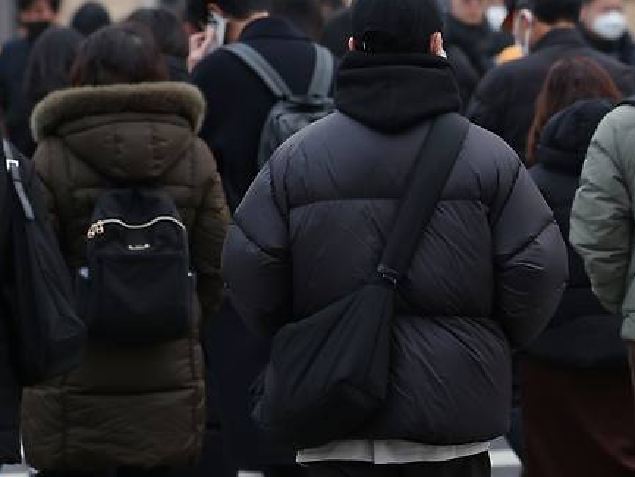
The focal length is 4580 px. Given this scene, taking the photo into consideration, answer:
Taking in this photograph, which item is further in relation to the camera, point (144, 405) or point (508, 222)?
point (144, 405)

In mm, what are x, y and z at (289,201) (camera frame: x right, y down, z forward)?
(-67, -89, 11103)

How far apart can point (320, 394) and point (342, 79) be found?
0.90 m

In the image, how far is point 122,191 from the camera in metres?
14.7

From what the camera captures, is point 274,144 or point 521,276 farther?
point 274,144

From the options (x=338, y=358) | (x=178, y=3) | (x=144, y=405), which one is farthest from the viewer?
(x=178, y=3)

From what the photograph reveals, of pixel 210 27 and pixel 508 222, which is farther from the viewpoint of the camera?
pixel 210 27

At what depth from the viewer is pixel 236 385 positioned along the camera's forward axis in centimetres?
1568

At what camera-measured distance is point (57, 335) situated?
43.6ft

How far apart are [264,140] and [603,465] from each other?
1.68m

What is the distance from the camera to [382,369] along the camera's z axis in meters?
10.7

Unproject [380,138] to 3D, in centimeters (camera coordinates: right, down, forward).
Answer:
(15, -24, 1105)

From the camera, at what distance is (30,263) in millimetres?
13207

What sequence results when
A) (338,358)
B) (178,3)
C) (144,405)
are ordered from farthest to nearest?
(178,3)
(144,405)
(338,358)

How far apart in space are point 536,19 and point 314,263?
7536 millimetres

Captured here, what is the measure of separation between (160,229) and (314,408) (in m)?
3.97

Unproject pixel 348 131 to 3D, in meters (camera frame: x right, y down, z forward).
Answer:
(0.07, -0.26, 11.11)

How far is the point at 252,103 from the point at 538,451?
5.98ft

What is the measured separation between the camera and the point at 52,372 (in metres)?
13.3

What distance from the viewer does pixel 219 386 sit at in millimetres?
15866

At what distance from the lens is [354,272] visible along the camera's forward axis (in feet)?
35.6

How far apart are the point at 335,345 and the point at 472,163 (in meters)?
0.60

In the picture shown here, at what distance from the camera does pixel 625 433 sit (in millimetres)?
14872
